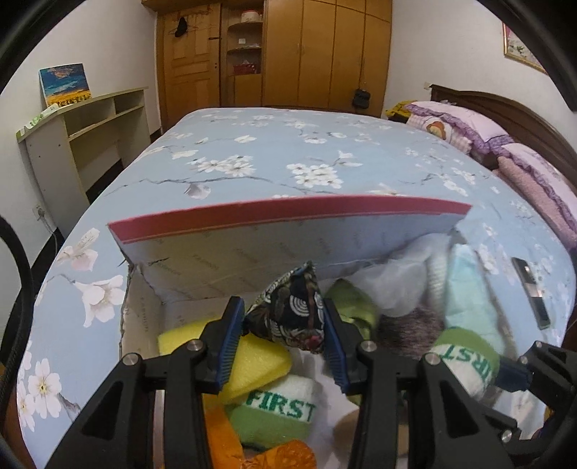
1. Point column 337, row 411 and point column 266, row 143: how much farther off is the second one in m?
0.361 metres.
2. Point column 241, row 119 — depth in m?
0.726 metres.
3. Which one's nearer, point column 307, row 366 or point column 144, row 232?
Point column 144, row 232.
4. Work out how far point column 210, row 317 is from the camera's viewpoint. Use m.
0.153 metres.
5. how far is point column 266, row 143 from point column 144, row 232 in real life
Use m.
0.443 metres.
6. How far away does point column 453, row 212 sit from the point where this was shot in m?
0.148 metres.
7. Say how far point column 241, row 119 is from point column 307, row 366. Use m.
0.831 metres.
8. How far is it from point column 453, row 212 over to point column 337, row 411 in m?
0.184 metres.
